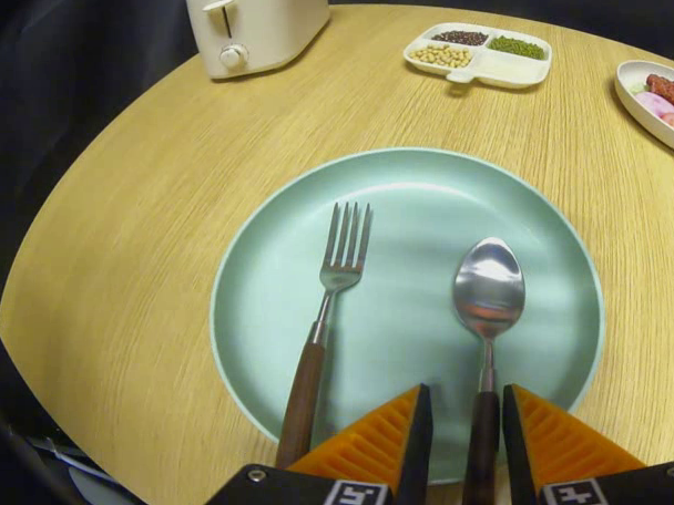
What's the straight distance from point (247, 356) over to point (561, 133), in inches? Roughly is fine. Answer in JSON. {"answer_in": 12}
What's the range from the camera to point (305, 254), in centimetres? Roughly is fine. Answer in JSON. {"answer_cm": 21}
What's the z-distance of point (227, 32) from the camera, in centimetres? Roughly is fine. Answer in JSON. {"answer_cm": 32}
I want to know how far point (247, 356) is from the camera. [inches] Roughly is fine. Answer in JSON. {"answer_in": 7}
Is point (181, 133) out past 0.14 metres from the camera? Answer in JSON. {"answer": true}
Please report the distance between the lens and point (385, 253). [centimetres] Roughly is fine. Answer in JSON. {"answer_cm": 20}
